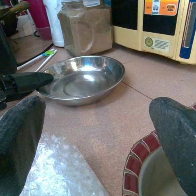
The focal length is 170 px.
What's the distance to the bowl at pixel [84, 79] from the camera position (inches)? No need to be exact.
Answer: 13
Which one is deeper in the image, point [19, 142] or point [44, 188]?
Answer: point [44, 188]
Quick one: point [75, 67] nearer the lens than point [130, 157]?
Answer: No
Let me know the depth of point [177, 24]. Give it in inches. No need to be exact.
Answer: 11
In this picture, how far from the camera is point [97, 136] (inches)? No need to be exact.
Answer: 8
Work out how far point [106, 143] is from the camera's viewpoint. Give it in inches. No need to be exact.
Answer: 8
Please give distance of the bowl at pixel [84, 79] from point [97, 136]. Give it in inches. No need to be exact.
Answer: 6
